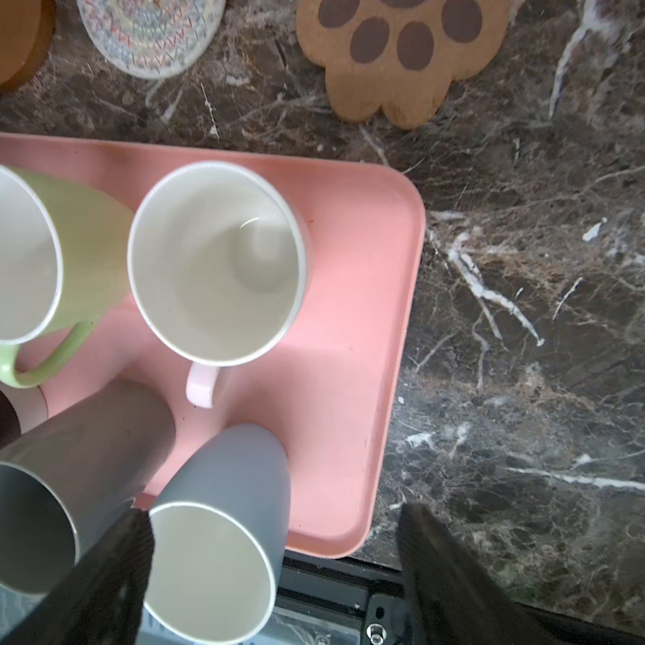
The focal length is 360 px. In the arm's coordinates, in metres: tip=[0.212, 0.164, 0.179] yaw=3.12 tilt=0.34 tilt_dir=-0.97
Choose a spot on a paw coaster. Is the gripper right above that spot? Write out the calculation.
Paw coaster: at (392, 50)
Where the gripper would land: (325, 350)
Gap right in the picture ≈ 0.035 m
Gap up in the picture ≈ 0.174 m
Picture right, in the arm's axes = (cos(yaw), sin(yaw)) = (cos(3.12), sin(3.12)) = (-1.000, 0.022)
Picture up, in the arm's axes = (-sin(yaw), cos(yaw)) = (-0.022, -1.000)
Move = gap right × picture right + gap up × picture up = 0.035 × (-1.000, 0.022) + 0.174 × (-0.022, -1.000) = (-0.039, -0.173) m
Target = tip + move = (0.212, 0.164) + (-0.039, -0.173) = (0.173, -0.009) m
Length of the move = √((-0.039)² + (-0.173)²) = 0.177 m
Lined up (within 0.02 m)? 0.177 ≥ 0.02, so no
